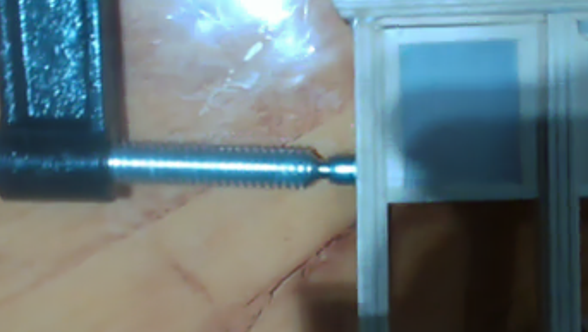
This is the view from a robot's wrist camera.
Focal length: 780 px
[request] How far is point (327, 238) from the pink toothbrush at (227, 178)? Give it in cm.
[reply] not visible
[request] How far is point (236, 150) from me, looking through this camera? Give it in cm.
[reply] 27.1
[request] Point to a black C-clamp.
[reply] (42, 49)
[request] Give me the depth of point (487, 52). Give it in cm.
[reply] 26.0
